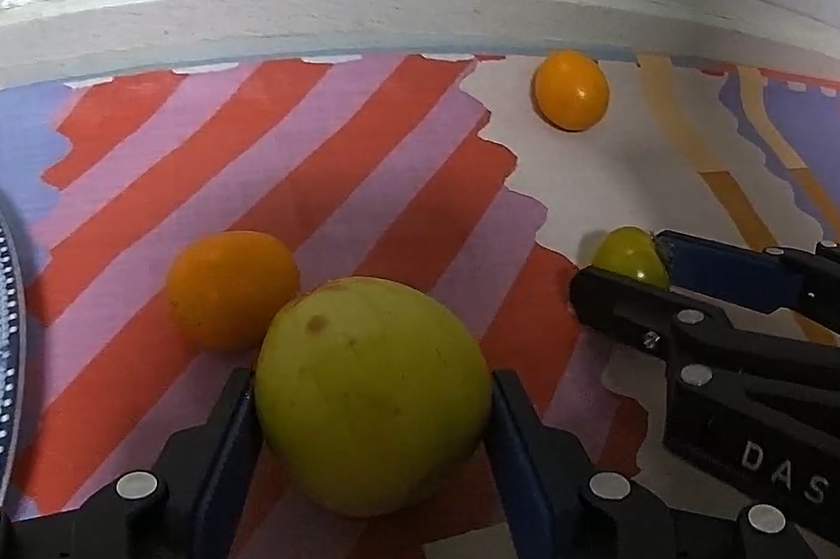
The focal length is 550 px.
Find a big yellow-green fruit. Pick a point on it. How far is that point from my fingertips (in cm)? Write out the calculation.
Where the fingertips would meet: at (371, 385), depth ≈ 13.1 cm
Big yellow-green fruit: at (370, 382), depth ≈ 9.3 cm
Ahead = object depth − fingertip depth = 9.3 − 13.1 = -3.8 cm
Right of the fingertips ≈ 0.0 cm
Down from the fingertips ≈ -1.0 cm
Distance = √(ahead² + right² + down²) = √((-3.8)² + 0.0² + (-1.0)²) = 3.9 cm
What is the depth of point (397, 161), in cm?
20.2
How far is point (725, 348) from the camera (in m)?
0.101
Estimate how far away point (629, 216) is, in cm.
20.1
